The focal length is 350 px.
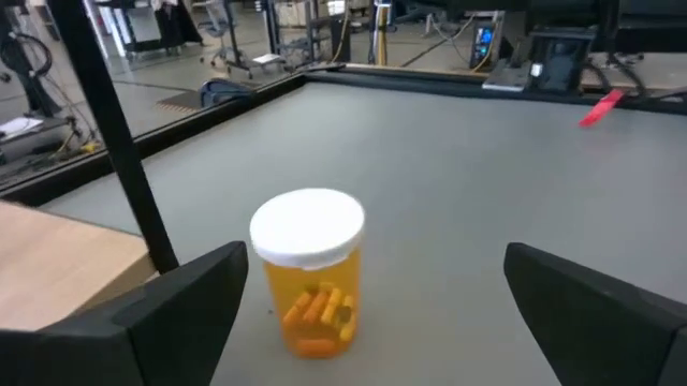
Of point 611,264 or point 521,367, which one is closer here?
point 521,367

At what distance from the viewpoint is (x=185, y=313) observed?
7.3cm

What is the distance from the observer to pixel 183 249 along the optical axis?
0.755 feet

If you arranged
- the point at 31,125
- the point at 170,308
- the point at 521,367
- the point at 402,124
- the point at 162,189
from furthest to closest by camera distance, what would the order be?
the point at 31,125
the point at 402,124
the point at 162,189
the point at 521,367
the point at 170,308

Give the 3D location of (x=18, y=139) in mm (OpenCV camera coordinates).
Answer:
(-2208, -382, 2322)

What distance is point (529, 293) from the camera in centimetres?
9.5

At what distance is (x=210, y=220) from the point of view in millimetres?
257

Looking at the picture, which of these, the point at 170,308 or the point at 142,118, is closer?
the point at 170,308

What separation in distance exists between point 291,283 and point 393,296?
0.254 feet

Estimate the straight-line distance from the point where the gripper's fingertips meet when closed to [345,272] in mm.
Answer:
30

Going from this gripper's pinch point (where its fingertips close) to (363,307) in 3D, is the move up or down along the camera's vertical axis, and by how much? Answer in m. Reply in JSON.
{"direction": "down", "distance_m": 0.040}

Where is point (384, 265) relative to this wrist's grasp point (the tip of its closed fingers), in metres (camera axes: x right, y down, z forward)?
(0.013, 0.023, 0.101)

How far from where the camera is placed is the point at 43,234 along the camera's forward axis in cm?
17.2

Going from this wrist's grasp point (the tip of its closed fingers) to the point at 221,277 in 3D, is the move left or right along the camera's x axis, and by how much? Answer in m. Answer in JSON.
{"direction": "left", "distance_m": 0.042}

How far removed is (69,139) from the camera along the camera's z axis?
2.485 meters

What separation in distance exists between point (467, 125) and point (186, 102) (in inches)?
124.06

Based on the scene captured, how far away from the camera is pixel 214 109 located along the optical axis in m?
0.430

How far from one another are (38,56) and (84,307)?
3508mm

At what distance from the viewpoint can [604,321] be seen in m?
0.071

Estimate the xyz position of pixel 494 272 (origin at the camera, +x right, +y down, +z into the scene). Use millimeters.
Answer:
(86, 45, 203)

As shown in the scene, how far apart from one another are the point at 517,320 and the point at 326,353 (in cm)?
9.7

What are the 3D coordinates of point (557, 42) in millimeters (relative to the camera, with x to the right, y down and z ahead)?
(259, -189, 422)

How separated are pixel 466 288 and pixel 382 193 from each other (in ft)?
0.363

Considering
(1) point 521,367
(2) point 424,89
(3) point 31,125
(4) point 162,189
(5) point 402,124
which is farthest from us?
(3) point 31,125

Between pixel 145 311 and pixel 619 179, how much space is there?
350mm

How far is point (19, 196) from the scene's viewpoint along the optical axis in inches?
10.53

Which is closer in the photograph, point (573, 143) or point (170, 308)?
point (170, 308)
